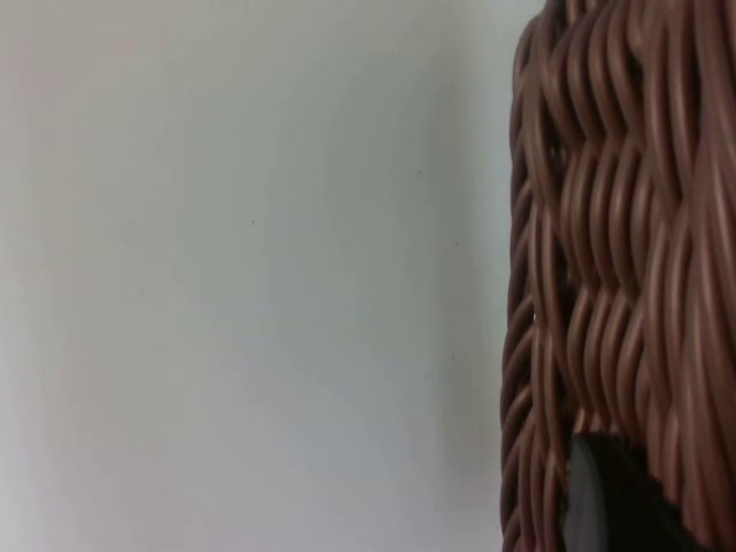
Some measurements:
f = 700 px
(1) Quick one: depth of point 368,476 (inches)? Just the number.
Solution: 13.4
(2) Quick one: depth of point 213,76 (inches)? Just the number.
Solution: 12.3
(3) Camera distance of point 451,401 (inches)? Just the number.
Solution: 14.3
(4) How far does point 595,399 lie from the point of view of this shot (inches)? Just the number.
Solution: 4.6
